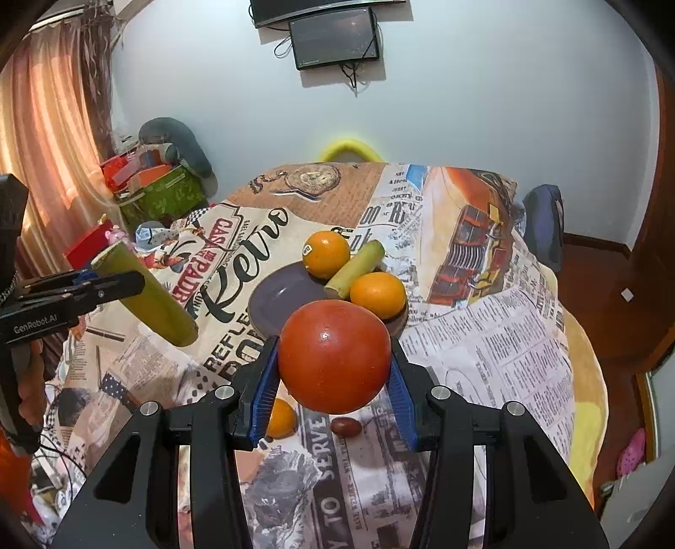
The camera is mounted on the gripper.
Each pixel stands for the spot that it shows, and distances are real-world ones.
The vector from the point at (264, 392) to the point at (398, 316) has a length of 23.2 cm.
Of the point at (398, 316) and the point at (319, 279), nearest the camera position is the point at (398, 316).
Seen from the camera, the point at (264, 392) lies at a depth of 8.4 cm.
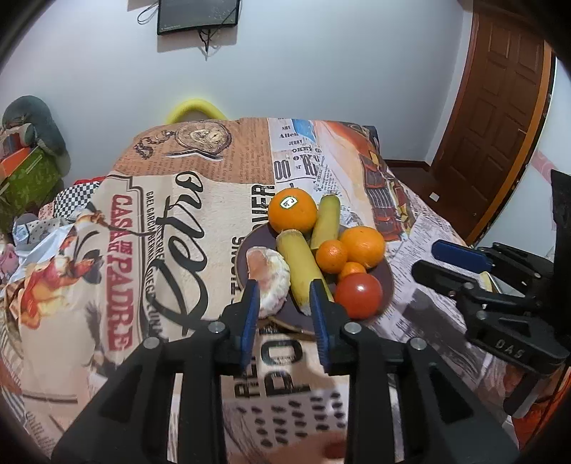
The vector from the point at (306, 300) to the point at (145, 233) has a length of 24.4 cm.
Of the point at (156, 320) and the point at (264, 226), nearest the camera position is the point at (156, 320).
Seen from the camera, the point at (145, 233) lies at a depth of 27.4 cm.
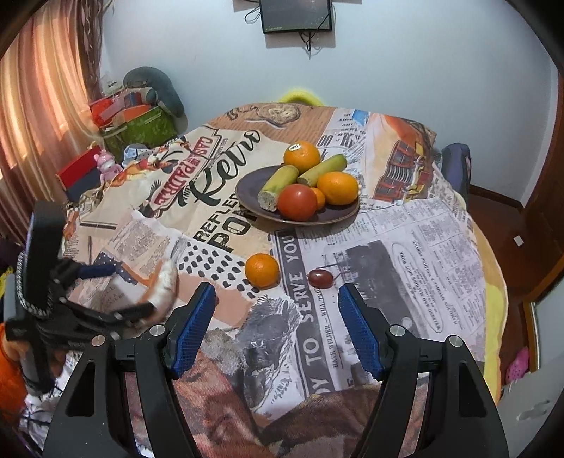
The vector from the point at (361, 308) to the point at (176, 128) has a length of 188.1 cm.
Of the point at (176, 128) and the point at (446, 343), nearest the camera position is the point at (446, 343).
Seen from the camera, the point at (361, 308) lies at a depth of 9.1 cm.
